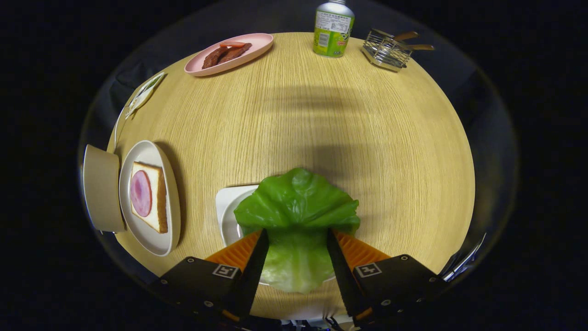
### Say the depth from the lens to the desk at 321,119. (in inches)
6.8 in

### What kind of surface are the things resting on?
They are on a light wood-grain tabletop.

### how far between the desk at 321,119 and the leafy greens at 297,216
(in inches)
5.1 in

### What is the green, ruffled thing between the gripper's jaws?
It is a leafy green vegetable that looks like lettuce.

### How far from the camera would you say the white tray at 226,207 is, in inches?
5.7 in

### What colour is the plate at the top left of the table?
Pink

